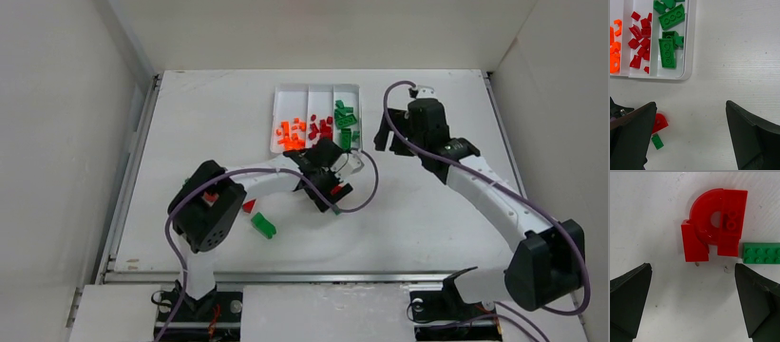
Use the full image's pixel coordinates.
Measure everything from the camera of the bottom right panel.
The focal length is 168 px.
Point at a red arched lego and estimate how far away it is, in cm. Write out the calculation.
Location: (714, 226)
Edge pixels: (682, 223), (742, 228)
Span in the image = sqrt((742 - 682)**2 + (228 - 223)**2) = 60 px
True span ~ 4.5 cm
Depth = focal length * true span / span in the image = 168 * 4.5 / 60 = 12.6 cm
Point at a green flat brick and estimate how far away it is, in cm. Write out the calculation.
Location: (763, 253)
Edge pixels: (763, 242), (763, 264)
Span in the image = 264 - 242 = 22 px
True span ~ 1.8 cm
Depth = focal length * true span / span in the image = 168 * 1.8 / 22 = 13.7 cm
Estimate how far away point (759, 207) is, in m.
0.129
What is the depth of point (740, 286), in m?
0.127
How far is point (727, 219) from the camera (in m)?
0.118
